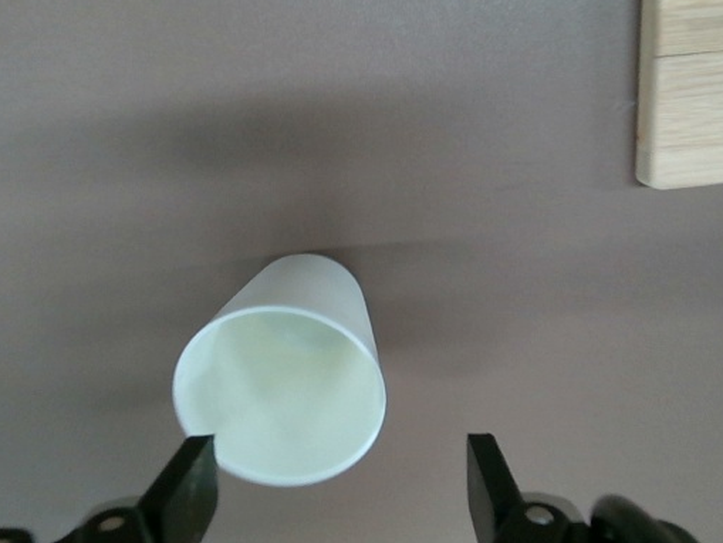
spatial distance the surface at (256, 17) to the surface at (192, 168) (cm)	7
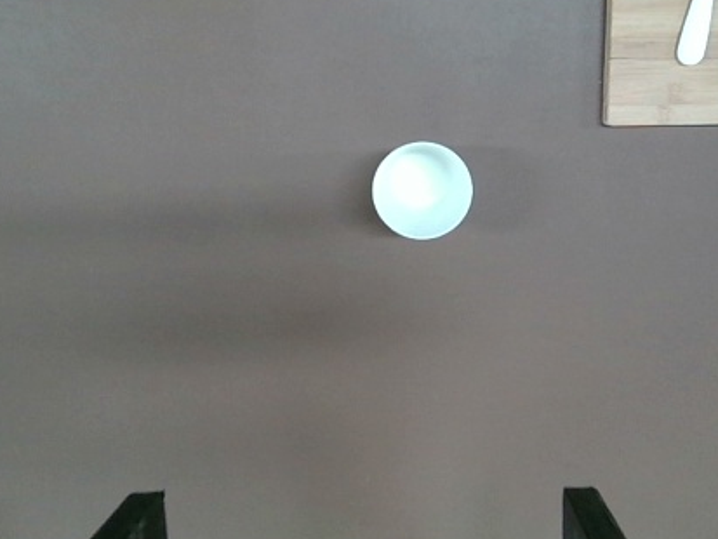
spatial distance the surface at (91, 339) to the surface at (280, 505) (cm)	25
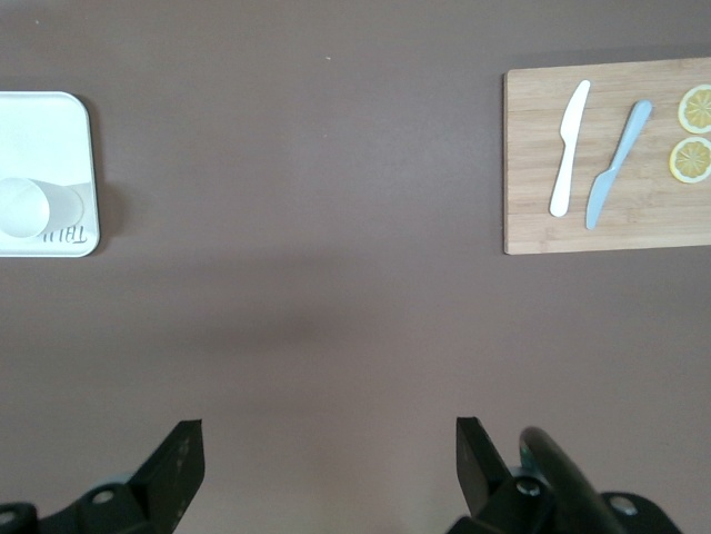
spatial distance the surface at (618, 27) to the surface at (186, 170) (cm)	60
